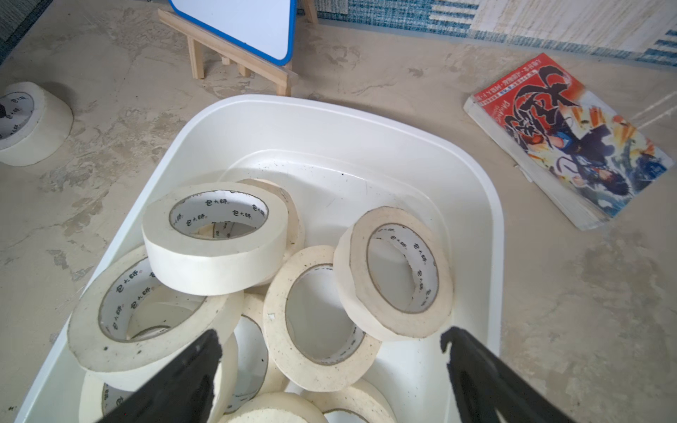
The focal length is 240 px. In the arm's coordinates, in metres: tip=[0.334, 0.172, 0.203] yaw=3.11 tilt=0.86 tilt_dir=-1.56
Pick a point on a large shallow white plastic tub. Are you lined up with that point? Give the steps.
Large shallow white plastic tub: at (351, 162)
Spot straight below the gripper: (342, 325)
Gap right in the picture ≈ 0.012 m
Gap up in the picture ≈ 0.184 m
Picture right, in the arm's axes = (cos(yaw), sin(yaw)) = (cos(3.11), sin(3.11)) = (-1.000, 0.032)
Picture up, in the arm's axes = (-sin(yaw), cos(yaw)) = (-0.032, -1.000)
Move = gap right × picture right + gap up × picture up = 0.012 × (-1.000, 0.032) + 0.184 × (-0.032, -1.000) = (-0.018, -0.184) m
Target = tip + move = (0.334, 0.172) + (-0.018, -0.184) = (0.316, -0.012) m
Distance to move = √((-0.018)² + (-0.184)²) = 0.185 m
Lined up (within 0.02 m)? 0.185 ≥ 0.02, so no
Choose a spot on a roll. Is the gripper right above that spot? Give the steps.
Roll: at (386, 224)
Spot straight below the gripper: (342, 325)
Gap right in the picture ≈ 0.046 m
Gap up in the picture ≈ 0.091 m
Picture right, in the arm's axes = (cos(yaw), sin(yaw)) = (cos(3.11), sin(3.11)) = (-1.000, 0.032)
Picture up, in the arm's axes = (-sin(yaw), cos(yaw)) = (-0.032, -1.000)
Move = gap right × picture right + gap up × picture up = 0.046 × (-1.000, 0.032) + 0.091 × (-0.032, -1.000) = (-0.049, -0.090) m
Target = tip + move = (0.334, 0.172) + (-0.049, -0.090) = (0.285, 0.082) m
Distance to move = √((-0.049)² + (-0.090)²) = 0.102 m
Lined up (within 0.02 m)? 0.102 ≥ 0.02, so no
